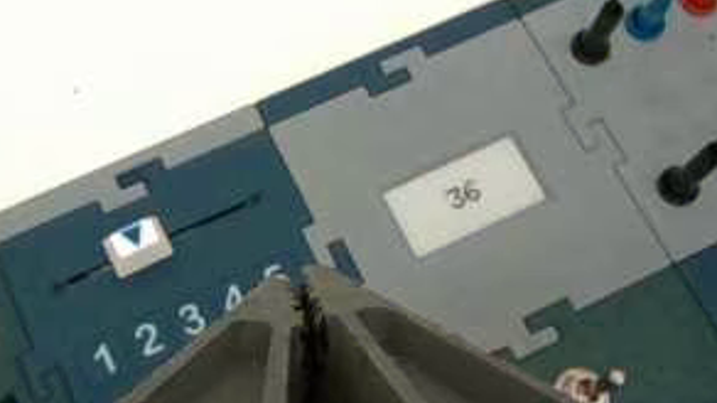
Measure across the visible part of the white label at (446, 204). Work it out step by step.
True size ~ 4.9 cm
Endpoints: (399, 227), (528, 166)
Size in the image = sqrt((528 - 399)**2 + (227 - 166)**2) = 143 px
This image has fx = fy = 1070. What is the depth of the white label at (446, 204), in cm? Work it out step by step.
Depth = focal length * true size / size in the image = 1070 * 4.9 / 143 = 36.7 cm
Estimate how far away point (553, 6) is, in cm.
38.0
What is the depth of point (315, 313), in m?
0.126
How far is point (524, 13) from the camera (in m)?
0.379
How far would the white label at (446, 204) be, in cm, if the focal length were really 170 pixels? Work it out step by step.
Depth = focal length * true size / size in the image = 170 * 4.9 / 143 = 5.8 cm
